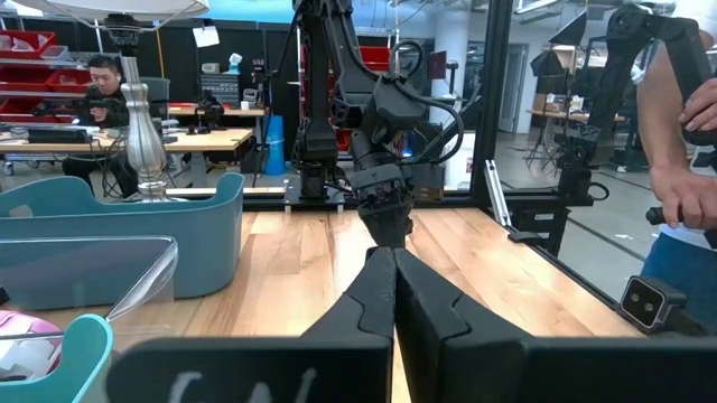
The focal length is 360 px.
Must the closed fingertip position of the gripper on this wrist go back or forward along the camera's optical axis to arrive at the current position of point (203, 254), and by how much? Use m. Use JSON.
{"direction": "forward", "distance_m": 0.310}

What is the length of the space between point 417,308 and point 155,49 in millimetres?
5006

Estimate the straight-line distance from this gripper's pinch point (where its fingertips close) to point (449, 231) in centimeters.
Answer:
58.5

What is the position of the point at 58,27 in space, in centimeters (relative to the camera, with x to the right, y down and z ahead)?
(-325.4, -191.4, 385.9)

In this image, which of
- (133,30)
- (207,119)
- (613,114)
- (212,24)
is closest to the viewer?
(133,30)

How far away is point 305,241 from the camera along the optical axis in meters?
0.612

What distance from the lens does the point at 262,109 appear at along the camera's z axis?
4304 millimetres

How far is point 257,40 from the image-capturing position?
4.285 metres

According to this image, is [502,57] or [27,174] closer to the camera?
[502,57]

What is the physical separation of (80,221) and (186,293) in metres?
0.136

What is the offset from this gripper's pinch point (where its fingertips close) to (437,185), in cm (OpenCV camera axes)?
(8.7, -4.5, 35.6)

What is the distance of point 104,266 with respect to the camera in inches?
15.06

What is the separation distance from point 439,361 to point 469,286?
17.68 inches

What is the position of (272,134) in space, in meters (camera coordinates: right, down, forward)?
(-1.056, -0.839, 4.312)

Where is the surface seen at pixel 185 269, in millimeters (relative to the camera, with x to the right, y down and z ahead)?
(-203, 74, 416)

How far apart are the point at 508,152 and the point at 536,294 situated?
4043 mm

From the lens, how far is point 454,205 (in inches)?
31.79

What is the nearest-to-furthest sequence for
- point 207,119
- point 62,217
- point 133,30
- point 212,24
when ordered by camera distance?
point 62,217, point 133,30, point 207,119, point 212,24

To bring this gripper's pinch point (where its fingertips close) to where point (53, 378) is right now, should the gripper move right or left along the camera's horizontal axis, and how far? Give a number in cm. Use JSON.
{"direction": "left", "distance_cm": 19.7}

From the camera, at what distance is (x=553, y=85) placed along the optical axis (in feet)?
14.819

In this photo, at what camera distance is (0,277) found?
14.83 inches

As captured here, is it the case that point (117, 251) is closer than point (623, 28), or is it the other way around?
point (117, 251)

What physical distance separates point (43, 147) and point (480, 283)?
235.4cm

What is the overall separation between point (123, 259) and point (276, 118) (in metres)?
4.151

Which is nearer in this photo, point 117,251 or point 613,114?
point 117,251

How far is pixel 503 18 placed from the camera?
0.685 metres

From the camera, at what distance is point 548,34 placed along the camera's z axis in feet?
14.603
